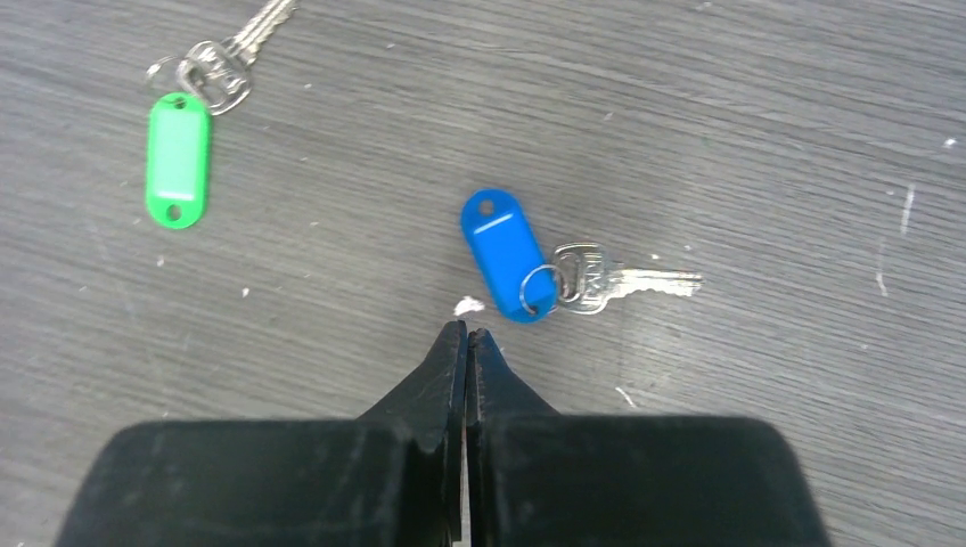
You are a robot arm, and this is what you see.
Turning the picture a quarter turn clockwise, is the green-headed key at (179, 120) then below or above the blue-tagged key at (517, 276)?
Answer: above
If the blue-tagged key at (517, 276) were nudged slightly to the right in the image, would the gap between it and the green-headed key at (179, 120) in the photo shrink?
Answer: no
Cropping slivers off the image's upper edge, which object is lost sooner, the green-headed key at (179, 120) or the blue-tagged key at (517, 276)?
Answer: the green-headed key
